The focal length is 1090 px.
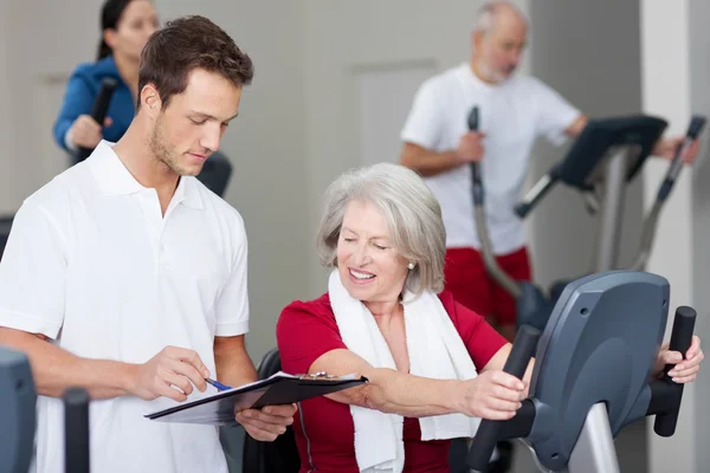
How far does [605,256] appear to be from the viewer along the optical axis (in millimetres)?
3973

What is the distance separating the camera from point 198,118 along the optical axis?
1.94 m

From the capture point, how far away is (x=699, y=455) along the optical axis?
3.62 m

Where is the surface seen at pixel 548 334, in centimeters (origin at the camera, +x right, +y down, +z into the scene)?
(30, 15, 170)

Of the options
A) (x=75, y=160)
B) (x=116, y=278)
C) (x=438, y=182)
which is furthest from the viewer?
(x=438, y=182)

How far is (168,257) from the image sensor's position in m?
2.01

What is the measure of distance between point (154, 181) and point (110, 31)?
1638mm

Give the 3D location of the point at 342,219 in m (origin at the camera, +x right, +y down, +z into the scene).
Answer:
(-0.03, -0.03, 2.21)

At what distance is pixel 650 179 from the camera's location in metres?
4.04

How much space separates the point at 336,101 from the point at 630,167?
2625mm

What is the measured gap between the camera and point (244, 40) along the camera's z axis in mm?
5594

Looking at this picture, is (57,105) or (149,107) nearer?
(149,107)

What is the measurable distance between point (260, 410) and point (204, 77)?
0.61m

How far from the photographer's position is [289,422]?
199 cm

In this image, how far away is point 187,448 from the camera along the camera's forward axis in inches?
81.0

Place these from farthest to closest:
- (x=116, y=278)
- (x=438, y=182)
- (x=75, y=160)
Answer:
(x=438, y=182) > (x=75, y=160) > (x=116, y=278)

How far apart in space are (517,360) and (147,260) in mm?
728

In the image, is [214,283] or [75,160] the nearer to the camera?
[214,283]

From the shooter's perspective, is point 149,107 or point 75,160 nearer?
point 149,107

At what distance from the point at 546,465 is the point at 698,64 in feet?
7.37

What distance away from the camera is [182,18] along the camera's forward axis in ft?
6.62

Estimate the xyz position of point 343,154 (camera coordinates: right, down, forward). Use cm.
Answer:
(-6, -47, 626)

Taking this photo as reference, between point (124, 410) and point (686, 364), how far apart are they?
101 centimetres
